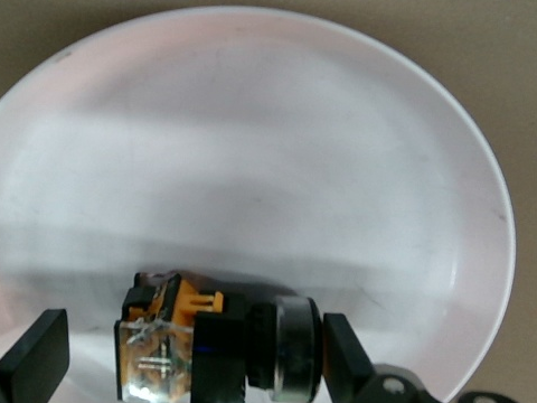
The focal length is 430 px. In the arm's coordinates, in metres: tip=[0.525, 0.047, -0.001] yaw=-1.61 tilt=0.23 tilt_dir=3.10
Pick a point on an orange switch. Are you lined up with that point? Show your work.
Orange switch: pixel (218, 353)
Where the gripper would land: (199, 322)
Offset right in the picture ≈ 0.008 m
Offset up in the picture ≈ 0.010 m, ignoring height (the point only appears below the landing spot because of the viewpoint)
Picture right, in the arm's axes = (cos(yaw), sin(yaw)) = (cos(-1.61), sin(-1.61)) = (-0.039, -0.999)
Picture up, in the arm's axes = (-sin(yaw), cos(yaw)) = (0.999, -0.039)
Move = offset right · picture right + offset up · picture up = 0.008 · (-0.039, -0.999) + 0.010 · (0.999, -0.039) = (0.010, -0.008) m
New position = tip + move = (0.525, 0.047) + (0.010, -0.008) = (0.535, 0.039) m
Length of the move = √(0.010² + (-0.008)²) = 0.013 m
Lined up (within 0.02 m)? 0.013 < 0.02, so yes
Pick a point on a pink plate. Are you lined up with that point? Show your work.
Pink plate: pixel (226, 141)
Where the gripper would land: (199, 322)
Offset right in the picture ≈ 0.011 m
Offset up in the picture ≈ 0.071 m
Picture right, in the arm's axes = (cos(yaw), sin(yaw)) = (cos(-1.61), sin(-1.61)) = (-0.039, -0.999)
Picture up, in the arm's axes = (-sin(yaw), cos(yaw)) = (0.999, -0.039)
Move = offset right · picture right + offset up · picture up = 0.011 · (-0.039, -0.999) + 0.071 · (0.999, -0.039) = (0.070, -0.014) m
New position = tip + move = (0.525, 0.047) + (0.070, -0.014) = (0.595, 0.033) m
Length of the move = √(0.070² + (-0.014)²) = 0.071 m
Lined up (within 0.02 m)? 0.071 ≥ 0.02, so no
